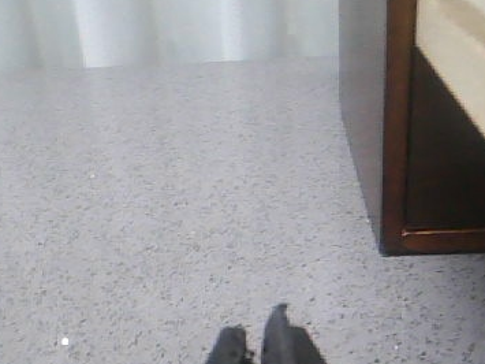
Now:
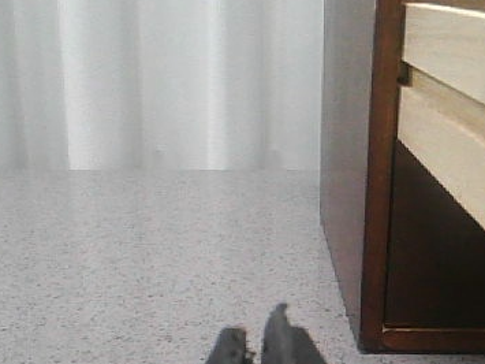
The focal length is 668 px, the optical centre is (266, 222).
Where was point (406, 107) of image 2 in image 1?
[424, 12]
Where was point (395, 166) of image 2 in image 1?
[413, 73]
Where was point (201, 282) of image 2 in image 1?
[224, 187]
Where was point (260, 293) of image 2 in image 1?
[282, 197]
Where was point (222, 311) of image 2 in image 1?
[246, 217]
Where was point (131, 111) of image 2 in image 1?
[143, 3]
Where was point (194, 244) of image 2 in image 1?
[216, 146]
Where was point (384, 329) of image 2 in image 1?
[405, 232]
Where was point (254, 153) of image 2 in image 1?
[272, 41]
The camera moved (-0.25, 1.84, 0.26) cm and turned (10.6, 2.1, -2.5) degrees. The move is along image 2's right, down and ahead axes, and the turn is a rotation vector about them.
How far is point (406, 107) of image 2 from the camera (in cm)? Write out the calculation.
Same point in image 1: (424, 12)
Lens distortion: small
Corrected for the turn = (424, 12) rotated by (-10.6, -2.1, 2.5) degrees = (399, 149)
Disparity in y = 149 - 107 = 42 px
Pixels from centre = 149 - 222 = -73 px
Depth = (focal length * move down - pixels from centre * move ahead) / disparity = (668 * 1.84 - (-73) * 0.26) / 42 = (1229.12 - (-18.98)) / 42 = 1248.1 / 42 = 29.7 cm
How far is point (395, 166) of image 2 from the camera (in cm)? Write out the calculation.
Same point in image 1: (413, 73)
Lens distortion: small
Corrected for the turn = (413, 73) rotated by (-10.6, -2.1, 2.5) degrees = (388, 205)
Disparity in y = 205 - 166 = 39 px
Pixels from centre = 205 - 222 = -17 px
Depth = (focal length * move down - pixels from centre * move ahead) / disparity = (668 * 1.84 - (-17) * 0.26) / 39 = (1229.12 - (-4.42)) / 39 = 1233.54 / 39 = 31.6 cm
